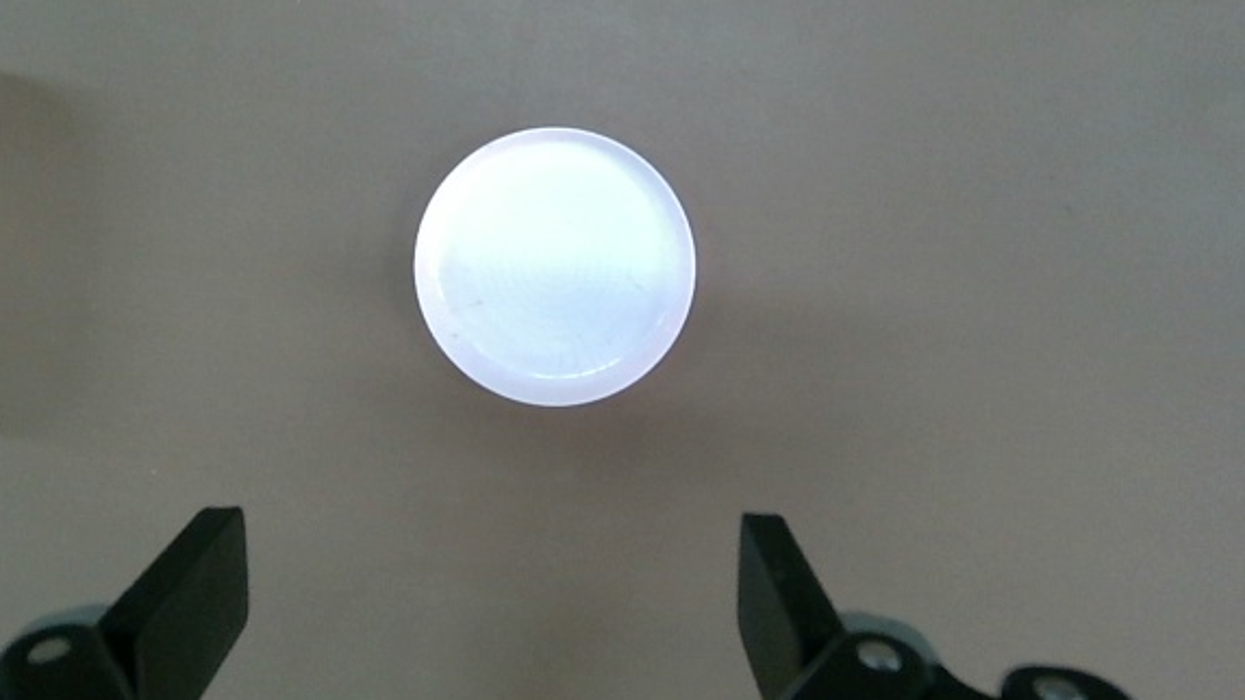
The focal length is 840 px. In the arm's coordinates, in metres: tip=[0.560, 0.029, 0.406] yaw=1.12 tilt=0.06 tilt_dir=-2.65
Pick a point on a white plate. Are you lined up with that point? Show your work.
White plate: pixel (552, 246)
Where the gripper would land: (564, 268)
Error right in the picture: about -0.007 m
Error up in the picture: about 0.014 m
Picture right, in the arm's axes = (cos(yaw), sin(yaw)) = (cos(1.12), sin(1.12)) = (0.436, 0.900)
Picture up, in the arm's axes = (-sin(yaw), cos(yaw)) = (-0.900, 0.436)
Move = error right * picture right + error up * picture up = -0.007 * (0.436, 0.900) + 0.014 * (-0.900, 0.436) = (-0.016, 0.000) m
Target = tip + move = (0.560, 0.029) + (-0.016, 0.000) = (0.544, 0.029) m
Length of the move = sqrt((-0.016)^2 + 0.000^2) = 0.016 m
Lined up (within 0.02 m)? 0.016 < 0.02, so yes
